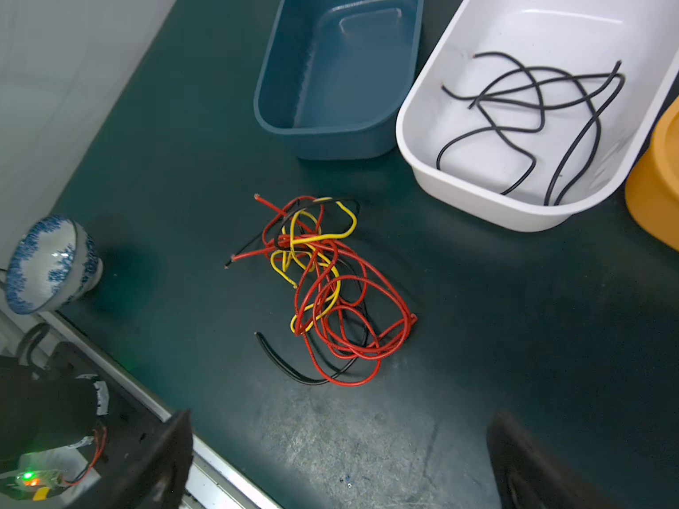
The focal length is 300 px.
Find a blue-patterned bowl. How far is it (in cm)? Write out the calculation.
Pixel: (48, 265)
Edges: (6, 287), (93, 241)
Size in the image = √((93 - 6)² + (287 - 241)²) = 98 px
True size ≈ 12.5 cm
Distance = focal length · true size / size in the image = 300 · 12.5 / 98 = 38.3 cm
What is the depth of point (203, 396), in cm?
31.1
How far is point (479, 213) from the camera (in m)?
0.26
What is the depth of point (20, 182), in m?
0.47
